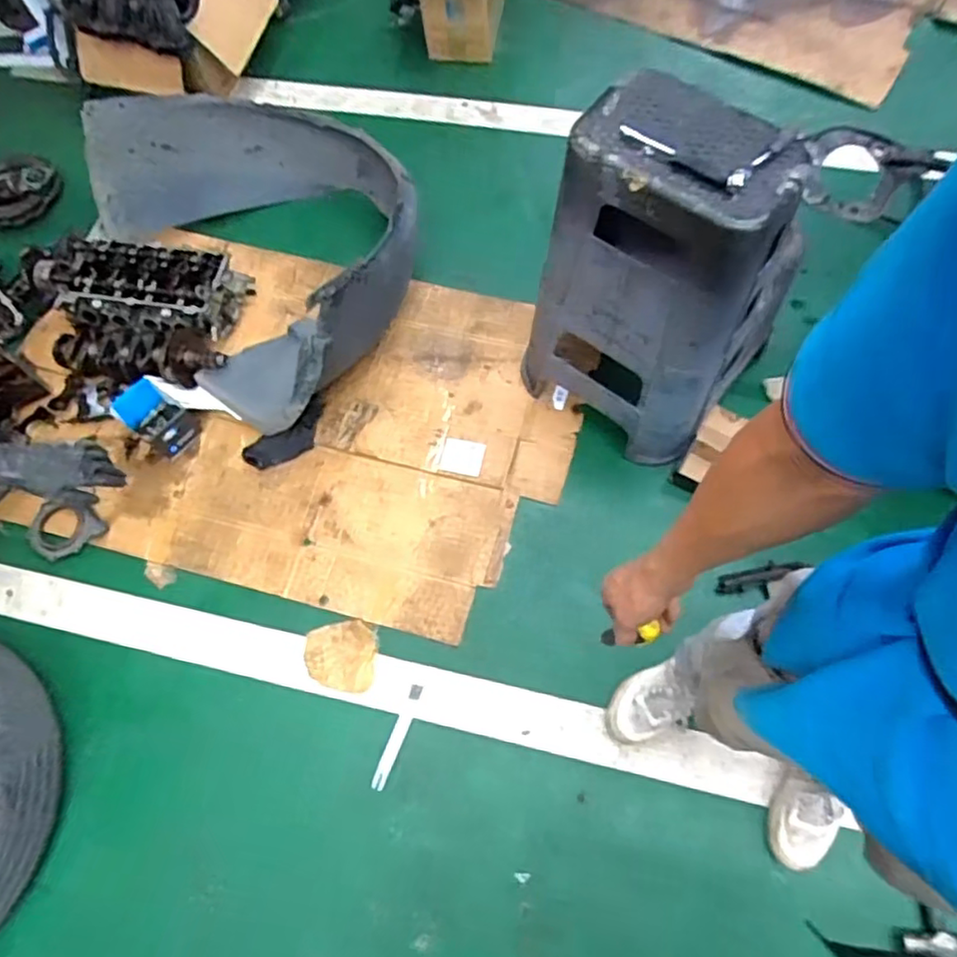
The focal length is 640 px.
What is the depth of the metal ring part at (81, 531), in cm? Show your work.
Edges: (27, 539), (95, 503)
True size: about 16.6 cm
Size in pixels = sqrt((95 - 27)^2 + (539 - 503)^2) = 77 px
Depth = focal length * true size / size in pixels = 640 * 16.6 / 77 = 138.0 cm
